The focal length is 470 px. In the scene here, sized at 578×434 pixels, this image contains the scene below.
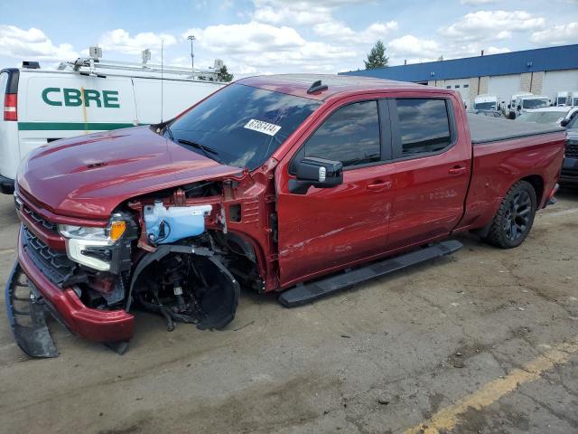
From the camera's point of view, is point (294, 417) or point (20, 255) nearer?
point (294, 417)

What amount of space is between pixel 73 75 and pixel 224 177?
505 centimetres

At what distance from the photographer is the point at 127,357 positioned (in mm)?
3111

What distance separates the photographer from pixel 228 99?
14.0ft

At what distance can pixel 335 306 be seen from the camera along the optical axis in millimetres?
3988

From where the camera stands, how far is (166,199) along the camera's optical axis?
294 centimetres

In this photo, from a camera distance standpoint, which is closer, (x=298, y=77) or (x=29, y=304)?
(x=29, y=304)

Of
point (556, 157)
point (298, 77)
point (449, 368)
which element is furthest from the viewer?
point (556, 157)

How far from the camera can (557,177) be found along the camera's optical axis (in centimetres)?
589

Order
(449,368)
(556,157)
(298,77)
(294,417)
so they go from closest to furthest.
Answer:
(294,417), (449,368), (298,77), (556,157)

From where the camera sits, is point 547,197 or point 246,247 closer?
point 246,247

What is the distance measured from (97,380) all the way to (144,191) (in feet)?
3.94

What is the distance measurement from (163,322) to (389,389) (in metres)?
1.73

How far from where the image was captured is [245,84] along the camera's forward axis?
4.43 metres

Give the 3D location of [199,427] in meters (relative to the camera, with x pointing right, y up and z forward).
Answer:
(-0.48, -1.13, 2.50)

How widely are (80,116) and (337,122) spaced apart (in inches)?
194

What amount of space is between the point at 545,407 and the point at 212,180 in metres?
2.47

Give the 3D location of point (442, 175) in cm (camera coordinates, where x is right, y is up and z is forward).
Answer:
(142, 38, 434)

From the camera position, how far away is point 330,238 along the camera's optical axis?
12.2 ft

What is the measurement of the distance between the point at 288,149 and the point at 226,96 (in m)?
1.31

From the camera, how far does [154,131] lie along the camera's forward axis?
4.29 m

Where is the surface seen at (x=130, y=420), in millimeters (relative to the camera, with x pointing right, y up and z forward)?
(-860, -1104, 2529)

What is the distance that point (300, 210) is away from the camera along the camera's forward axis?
136 inches
